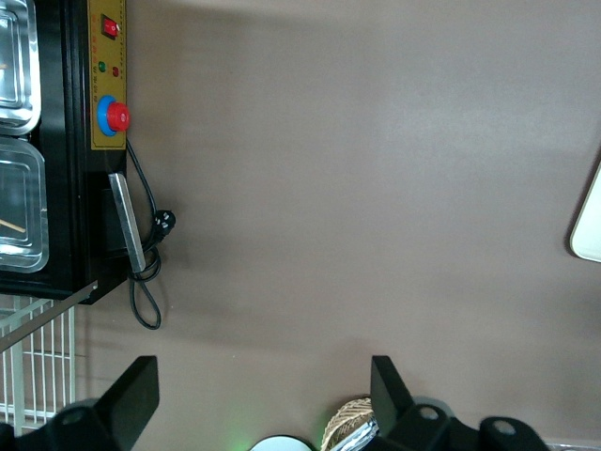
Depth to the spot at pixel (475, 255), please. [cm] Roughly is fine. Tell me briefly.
The camera is separated from the spot at pixel (475, 255) by 61 centimeters.

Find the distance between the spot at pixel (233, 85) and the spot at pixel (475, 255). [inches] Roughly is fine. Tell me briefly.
The distance from the spot at pixel (233, 85) to the spot at pixel (475, 255) is 19 inches.

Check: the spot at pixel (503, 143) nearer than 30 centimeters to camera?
no

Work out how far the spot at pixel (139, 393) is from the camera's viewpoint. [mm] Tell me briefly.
In camera coordinates, the spot at pixel (139, 393) has a depth of 118 millimeters.

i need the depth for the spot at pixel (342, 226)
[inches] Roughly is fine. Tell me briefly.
The camera is separated from the spot at pixel (342, 226) by 24 inches.

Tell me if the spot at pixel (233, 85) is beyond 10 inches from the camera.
yes

